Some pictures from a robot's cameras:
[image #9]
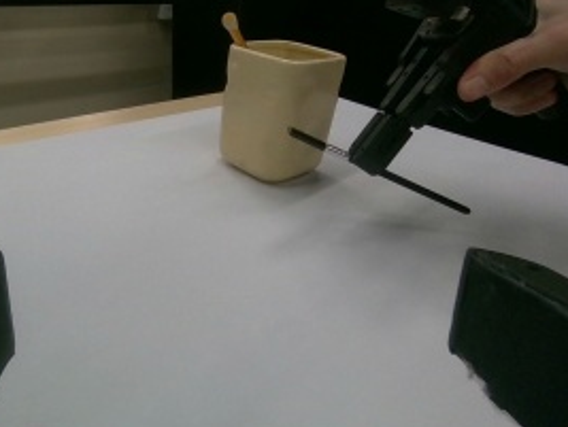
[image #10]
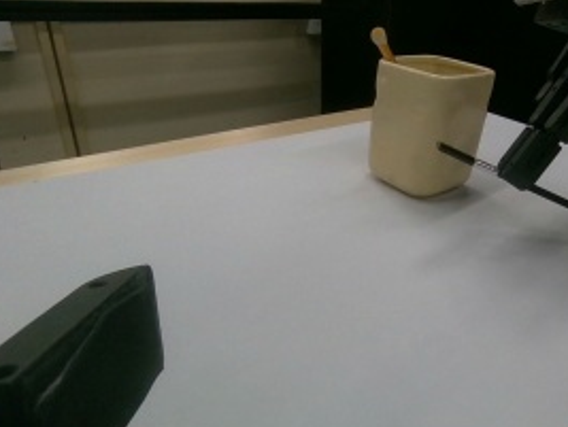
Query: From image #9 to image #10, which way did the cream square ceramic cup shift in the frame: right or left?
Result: Right.
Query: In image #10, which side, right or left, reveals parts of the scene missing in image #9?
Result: Left.
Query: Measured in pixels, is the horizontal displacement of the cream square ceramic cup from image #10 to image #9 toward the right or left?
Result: Left.
